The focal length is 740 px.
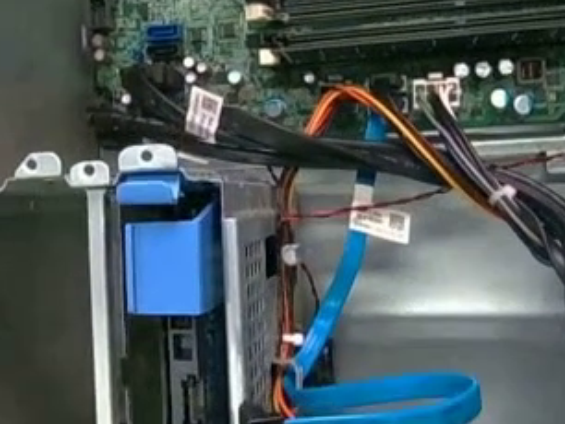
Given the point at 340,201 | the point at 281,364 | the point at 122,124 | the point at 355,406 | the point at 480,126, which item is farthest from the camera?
the point at 340,201

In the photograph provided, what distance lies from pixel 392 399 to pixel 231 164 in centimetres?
12.2

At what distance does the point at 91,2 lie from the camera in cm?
34.6

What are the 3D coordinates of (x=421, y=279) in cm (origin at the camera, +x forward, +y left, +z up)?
(35.0, -6.4, -3.1)

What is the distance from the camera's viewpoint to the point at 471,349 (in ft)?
1.14

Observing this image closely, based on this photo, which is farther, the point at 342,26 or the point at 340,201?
the point at 340,201

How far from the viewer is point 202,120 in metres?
0.28

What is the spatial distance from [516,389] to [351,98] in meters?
0.15

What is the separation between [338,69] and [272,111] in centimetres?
3.5

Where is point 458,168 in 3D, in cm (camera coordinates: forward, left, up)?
(27.7, -6.4, 1.6)

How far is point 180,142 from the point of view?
291 mm

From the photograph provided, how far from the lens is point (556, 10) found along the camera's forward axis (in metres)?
0.31

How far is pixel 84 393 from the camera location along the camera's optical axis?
0.33 m

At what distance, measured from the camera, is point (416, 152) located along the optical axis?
28.0 cm

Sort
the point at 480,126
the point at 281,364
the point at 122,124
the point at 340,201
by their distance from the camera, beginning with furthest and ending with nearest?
the point at 340,201
the point at 480,126
the point at 122,124
the point at 281,364

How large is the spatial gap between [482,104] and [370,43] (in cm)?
6.0

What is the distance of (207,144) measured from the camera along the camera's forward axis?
0.28m

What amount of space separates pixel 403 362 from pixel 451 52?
144mm

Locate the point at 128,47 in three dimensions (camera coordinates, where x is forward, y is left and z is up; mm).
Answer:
(351, 75, 81)

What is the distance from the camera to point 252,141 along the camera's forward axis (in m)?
0.28

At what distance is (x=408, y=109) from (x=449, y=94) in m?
0.02

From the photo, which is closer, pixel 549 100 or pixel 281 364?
pixel 281 364

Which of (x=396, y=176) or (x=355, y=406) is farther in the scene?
(x=396, y=176)
